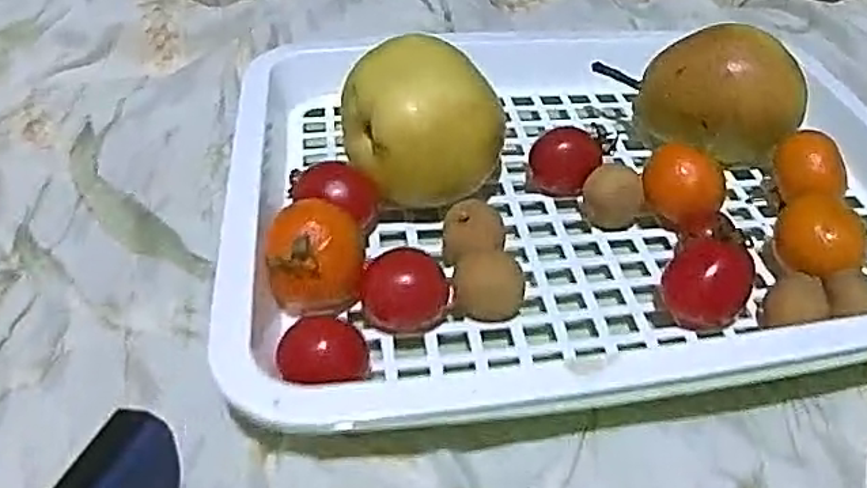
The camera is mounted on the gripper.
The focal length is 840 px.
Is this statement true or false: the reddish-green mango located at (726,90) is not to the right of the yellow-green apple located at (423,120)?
false
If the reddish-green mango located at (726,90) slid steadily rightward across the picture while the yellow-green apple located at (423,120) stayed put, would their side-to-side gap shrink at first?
no
